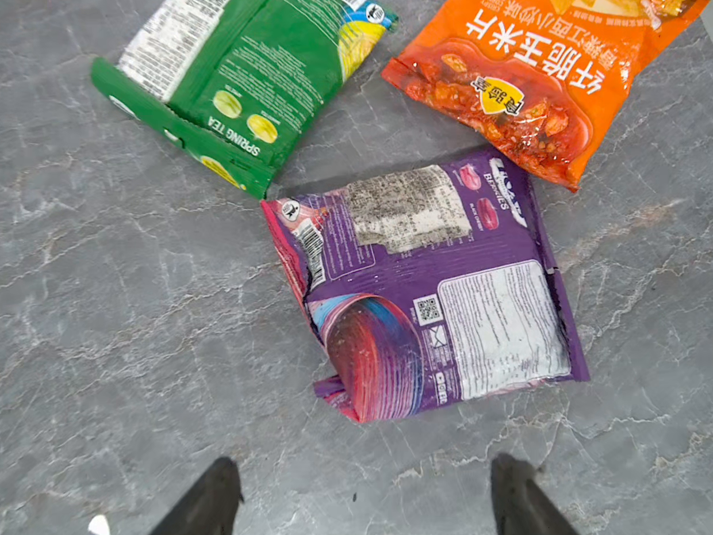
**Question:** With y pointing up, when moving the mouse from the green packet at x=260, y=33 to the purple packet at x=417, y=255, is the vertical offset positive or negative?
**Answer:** negative

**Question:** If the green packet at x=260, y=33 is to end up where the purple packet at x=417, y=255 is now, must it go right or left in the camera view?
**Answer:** right

